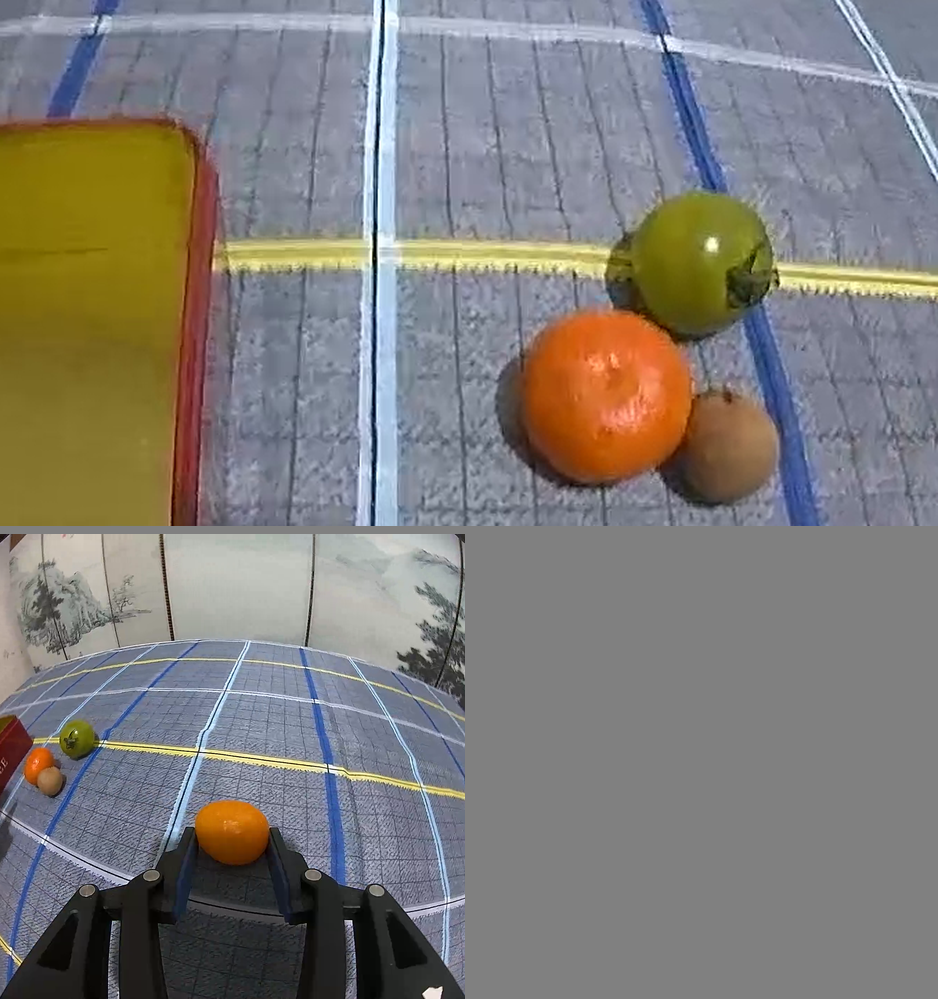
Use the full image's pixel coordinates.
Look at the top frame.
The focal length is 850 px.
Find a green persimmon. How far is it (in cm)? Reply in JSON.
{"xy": [700, 264], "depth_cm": 19.2}
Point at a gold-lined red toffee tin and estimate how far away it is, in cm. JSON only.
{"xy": [198, 358], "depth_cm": 15.3}
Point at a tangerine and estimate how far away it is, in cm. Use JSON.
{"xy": [607, 395], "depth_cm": 17.2}
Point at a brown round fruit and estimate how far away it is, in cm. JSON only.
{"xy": [723, 448], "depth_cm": 17.3}
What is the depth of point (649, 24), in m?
0.295
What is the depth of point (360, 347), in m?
0.209
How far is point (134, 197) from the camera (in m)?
0.201
